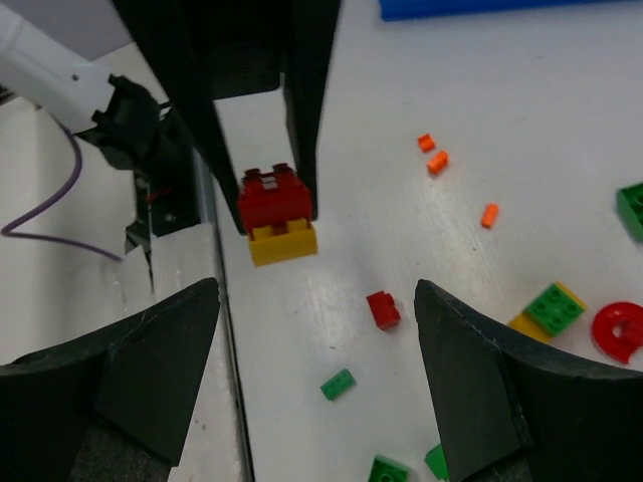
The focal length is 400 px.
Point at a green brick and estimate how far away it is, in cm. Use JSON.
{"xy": [343, 381], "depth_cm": 39.5}
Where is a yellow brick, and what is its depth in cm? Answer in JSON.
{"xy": [299, 243], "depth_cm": 18.6}
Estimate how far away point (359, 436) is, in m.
0.379
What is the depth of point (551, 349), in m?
0.081
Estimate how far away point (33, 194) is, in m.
0.643
